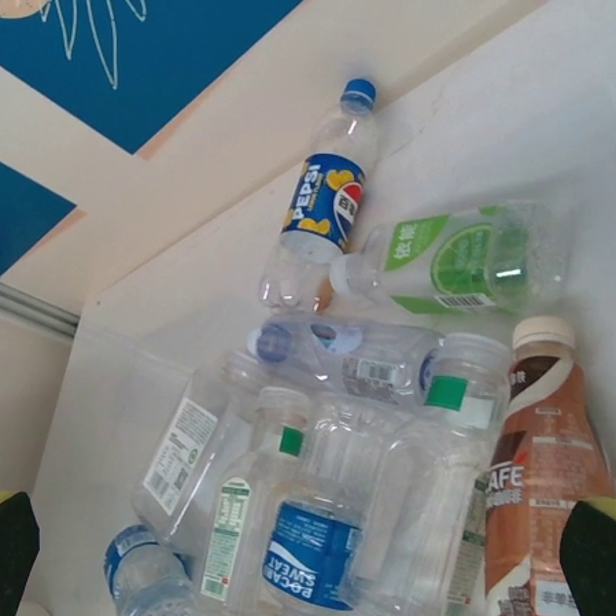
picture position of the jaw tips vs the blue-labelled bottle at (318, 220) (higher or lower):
Lower
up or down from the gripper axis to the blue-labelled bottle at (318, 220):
Down
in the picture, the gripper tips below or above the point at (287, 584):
Above
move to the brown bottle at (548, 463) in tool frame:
Right by 0.114 m; down by 0.090 m; forward by 0.121 m
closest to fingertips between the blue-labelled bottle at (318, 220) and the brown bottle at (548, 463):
The brown bottle
